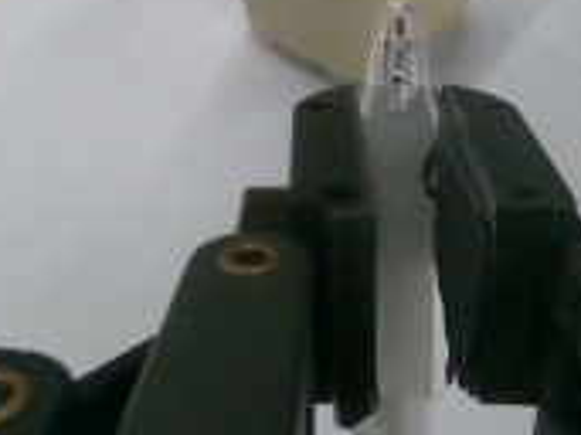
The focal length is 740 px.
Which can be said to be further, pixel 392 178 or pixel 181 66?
pixel 181 66

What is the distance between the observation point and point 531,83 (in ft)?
0.987

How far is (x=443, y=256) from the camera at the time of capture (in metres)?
0.098

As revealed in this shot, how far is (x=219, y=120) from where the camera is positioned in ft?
1.010

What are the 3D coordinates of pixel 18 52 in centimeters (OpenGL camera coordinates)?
(-12.3, 7.5, -34.6)

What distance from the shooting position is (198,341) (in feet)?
0.228

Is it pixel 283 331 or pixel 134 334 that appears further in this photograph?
pixel 134 334

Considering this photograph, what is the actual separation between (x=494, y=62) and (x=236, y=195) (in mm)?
125

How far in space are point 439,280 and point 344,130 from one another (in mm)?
24

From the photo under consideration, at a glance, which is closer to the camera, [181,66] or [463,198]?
[463,198]

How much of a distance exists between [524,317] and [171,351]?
0.139 feet

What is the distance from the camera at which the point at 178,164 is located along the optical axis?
29.7 centimetres

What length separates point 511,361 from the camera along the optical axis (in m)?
0.088

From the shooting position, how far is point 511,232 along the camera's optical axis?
0.270 feet

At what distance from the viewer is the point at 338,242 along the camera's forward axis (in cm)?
8.4

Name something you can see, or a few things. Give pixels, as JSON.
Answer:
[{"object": "clear pen", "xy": [399, 236]}]

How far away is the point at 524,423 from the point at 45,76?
0.806 ft

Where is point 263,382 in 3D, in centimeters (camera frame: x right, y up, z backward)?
(-0.2, -1.4, -6.4)
